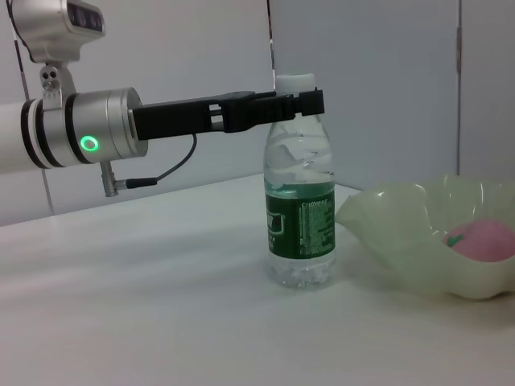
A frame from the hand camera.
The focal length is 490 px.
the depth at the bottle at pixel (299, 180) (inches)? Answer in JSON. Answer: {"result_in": 15.7}
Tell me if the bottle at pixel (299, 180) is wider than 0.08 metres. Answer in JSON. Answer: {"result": false}
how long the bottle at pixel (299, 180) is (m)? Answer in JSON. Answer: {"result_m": 0.147}
